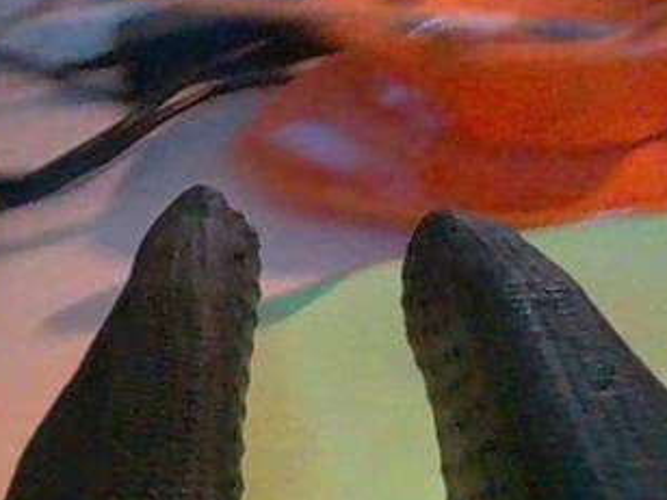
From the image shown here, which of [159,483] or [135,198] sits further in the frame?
[135,198]

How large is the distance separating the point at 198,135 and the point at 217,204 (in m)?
0.30

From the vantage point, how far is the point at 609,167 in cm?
30.1

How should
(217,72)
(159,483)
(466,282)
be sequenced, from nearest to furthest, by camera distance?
(159,483) → (466,282) → (217,72)

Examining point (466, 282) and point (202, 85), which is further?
point (202, 85)

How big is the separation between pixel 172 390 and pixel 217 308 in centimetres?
1.4

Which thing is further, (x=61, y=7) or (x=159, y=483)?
(x=61, y=7)

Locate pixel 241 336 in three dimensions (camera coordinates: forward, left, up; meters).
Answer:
(0.080, 0.008, -0.008)

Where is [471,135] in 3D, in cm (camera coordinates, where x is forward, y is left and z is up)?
(31.0, -4.8, 4.0)

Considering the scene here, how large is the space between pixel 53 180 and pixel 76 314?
0.09m

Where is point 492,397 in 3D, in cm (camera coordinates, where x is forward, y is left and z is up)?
(7.3, -1.3, -1.2)

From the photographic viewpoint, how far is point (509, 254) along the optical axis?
0.09 metres

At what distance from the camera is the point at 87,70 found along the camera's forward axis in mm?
442

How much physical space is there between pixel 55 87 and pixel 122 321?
1.307 feet

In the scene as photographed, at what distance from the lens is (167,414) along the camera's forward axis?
0.218 ft

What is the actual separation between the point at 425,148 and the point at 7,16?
0.29 meters

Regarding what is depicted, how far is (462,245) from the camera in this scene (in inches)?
3.45

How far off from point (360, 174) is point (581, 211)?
0.08 meters

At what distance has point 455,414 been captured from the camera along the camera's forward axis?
8.3 cm

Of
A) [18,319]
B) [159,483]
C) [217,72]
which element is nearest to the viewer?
[159,483]

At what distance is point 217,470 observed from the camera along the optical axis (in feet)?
0.21

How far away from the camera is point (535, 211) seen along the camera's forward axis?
292mm

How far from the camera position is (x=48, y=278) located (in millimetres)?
316
